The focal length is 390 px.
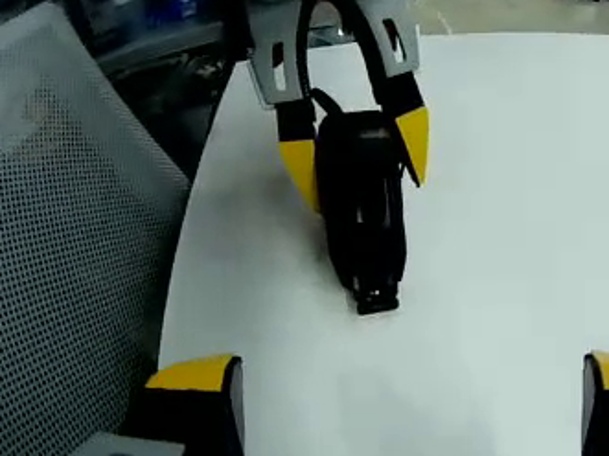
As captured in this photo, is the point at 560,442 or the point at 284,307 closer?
the point at 560,442

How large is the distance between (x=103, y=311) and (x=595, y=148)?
42.5 cm

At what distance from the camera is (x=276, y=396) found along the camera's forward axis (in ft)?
0.646

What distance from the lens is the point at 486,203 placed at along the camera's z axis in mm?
261

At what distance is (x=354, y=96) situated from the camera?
405 mm

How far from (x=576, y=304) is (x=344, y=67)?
39.3cm

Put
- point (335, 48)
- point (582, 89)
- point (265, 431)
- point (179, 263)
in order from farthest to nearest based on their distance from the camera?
point (335, 48)
point (582, 89)
point (179, 263)
point (265, 431)

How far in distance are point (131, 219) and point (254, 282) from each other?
12.1 centimetres

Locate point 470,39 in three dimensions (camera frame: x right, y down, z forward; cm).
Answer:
(23.6, -28.1, 49.0)

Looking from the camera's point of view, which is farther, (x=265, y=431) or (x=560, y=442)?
(x=265, y=431)

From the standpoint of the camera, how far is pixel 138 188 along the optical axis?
1.013 feet

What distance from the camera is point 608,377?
8.0 cm

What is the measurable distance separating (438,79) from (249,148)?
0.754 ft

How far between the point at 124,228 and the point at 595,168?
39.2 cm

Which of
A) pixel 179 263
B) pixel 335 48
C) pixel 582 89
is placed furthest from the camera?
pixel 335 48

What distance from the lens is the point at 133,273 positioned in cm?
27.8

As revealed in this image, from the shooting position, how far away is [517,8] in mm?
2728

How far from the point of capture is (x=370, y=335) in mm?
211

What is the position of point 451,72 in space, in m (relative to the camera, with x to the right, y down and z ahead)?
(0.171, -0.187, 0.415)

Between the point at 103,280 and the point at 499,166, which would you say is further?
the point at 499,166

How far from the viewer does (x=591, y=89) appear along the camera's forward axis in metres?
0.351

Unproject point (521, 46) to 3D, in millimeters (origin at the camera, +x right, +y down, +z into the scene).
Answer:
(304, -263, 453)

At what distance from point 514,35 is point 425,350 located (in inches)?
21.10
